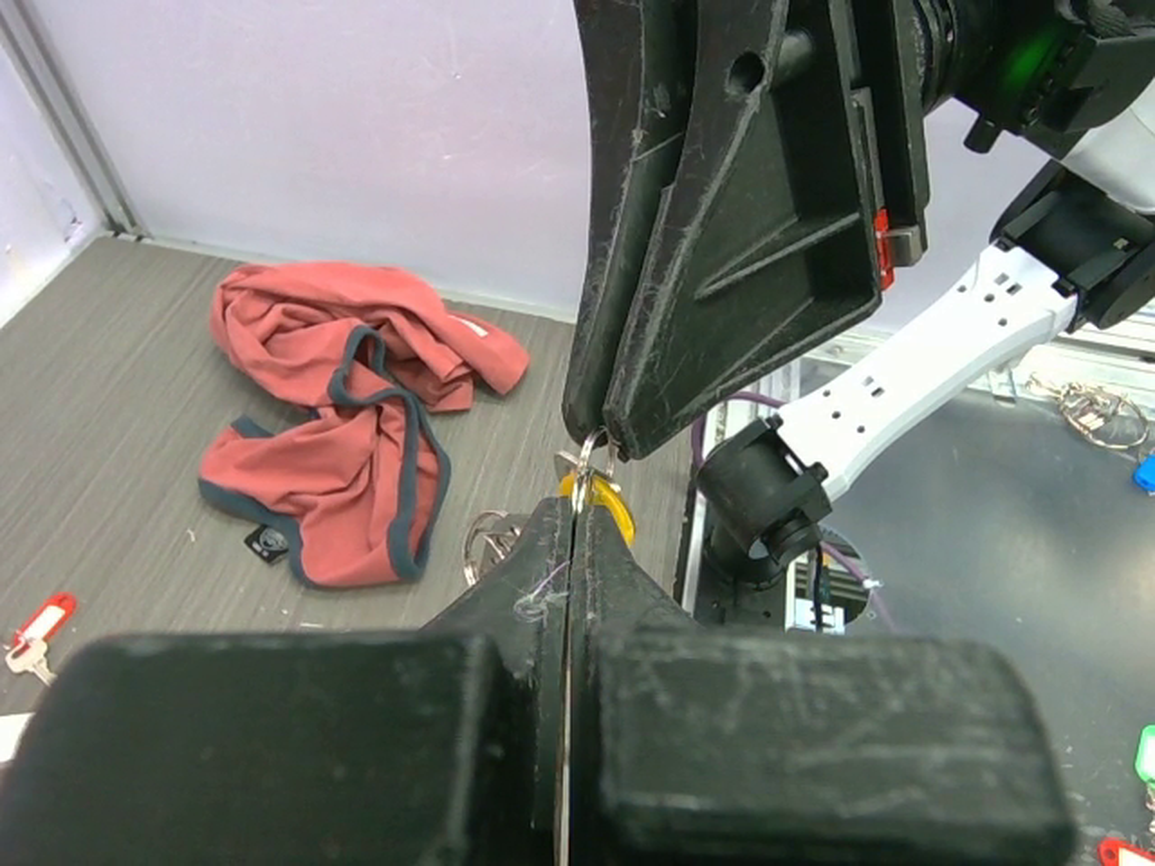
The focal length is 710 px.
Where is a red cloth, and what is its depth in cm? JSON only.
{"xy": [351, 482], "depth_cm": 58.3}
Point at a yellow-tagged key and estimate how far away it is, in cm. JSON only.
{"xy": [603, 497], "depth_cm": 15.2}
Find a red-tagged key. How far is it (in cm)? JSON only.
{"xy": [58, 608], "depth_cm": 52.6}
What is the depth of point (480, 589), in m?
0.096
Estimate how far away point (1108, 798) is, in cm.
48.3
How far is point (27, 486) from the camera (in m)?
0.592
